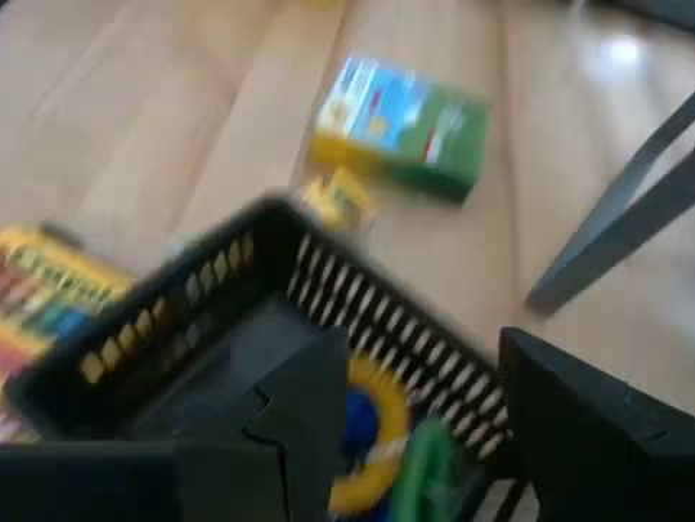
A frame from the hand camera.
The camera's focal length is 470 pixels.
Does point column 81, row 205 lie beyond 430mm of the camera?
no
Of the two, point column 584, row 106 and point column 36, row 84, which is closest to the camera?
point column 36, row 84
I'm trying to figure out if point column 623, row 460 or point column 591, row 303 is closer to the camera. Which?
point column 623, row 460
Answer this for the image: point column 235, row 270 closer to the camera than point column 99, row 151?
yes
